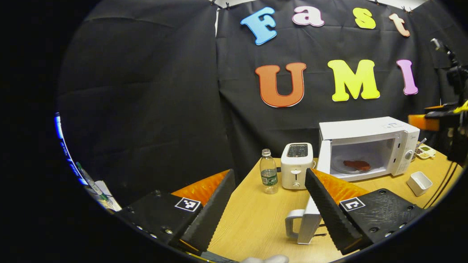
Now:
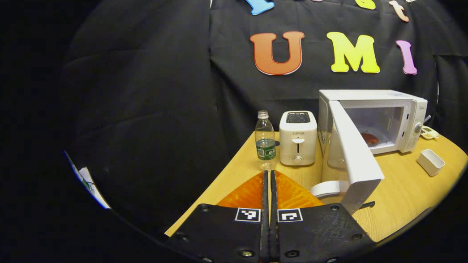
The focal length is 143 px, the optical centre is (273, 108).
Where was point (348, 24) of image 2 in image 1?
[348, 49]
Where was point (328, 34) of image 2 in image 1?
[329, 63]
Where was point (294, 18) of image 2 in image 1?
[295, 47]
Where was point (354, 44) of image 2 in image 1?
[354, 71]
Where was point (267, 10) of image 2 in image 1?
[270, 39]
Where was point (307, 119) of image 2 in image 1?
[305, 152]
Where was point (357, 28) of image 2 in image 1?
[357, 53]
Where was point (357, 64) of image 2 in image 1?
[357, 91]
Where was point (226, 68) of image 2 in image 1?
[235, 100]
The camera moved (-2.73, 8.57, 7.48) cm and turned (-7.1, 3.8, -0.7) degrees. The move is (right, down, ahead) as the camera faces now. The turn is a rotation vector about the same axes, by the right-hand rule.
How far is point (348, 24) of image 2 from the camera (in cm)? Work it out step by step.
Match in image 1: (348, 49)
Lens distortion: too large to triangulate
Estimated depth ≈ 66.4 cm
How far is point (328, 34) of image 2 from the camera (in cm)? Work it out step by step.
Match in image 1: (329, 63)
Lens distortion: too large to triangulate
Estimated depth ≈ 69.6 cm
